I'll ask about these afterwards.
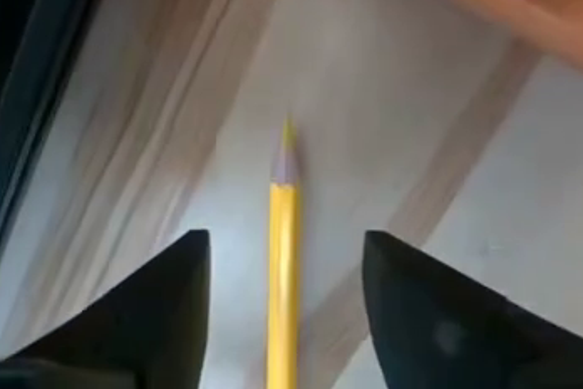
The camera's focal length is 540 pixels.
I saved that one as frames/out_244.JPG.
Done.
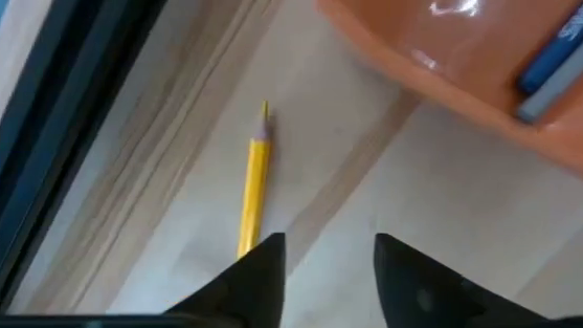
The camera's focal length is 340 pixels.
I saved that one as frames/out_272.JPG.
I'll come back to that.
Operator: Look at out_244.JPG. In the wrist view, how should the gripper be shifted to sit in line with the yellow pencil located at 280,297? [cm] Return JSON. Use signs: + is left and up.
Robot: {"left_cm": 0.2, "up_cm": -2.2}
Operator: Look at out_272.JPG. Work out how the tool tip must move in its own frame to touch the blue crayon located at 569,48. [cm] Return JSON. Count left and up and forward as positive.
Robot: {"left_cm": -8.2, "up_cm": 6.3, "forward_cm": 3.1}
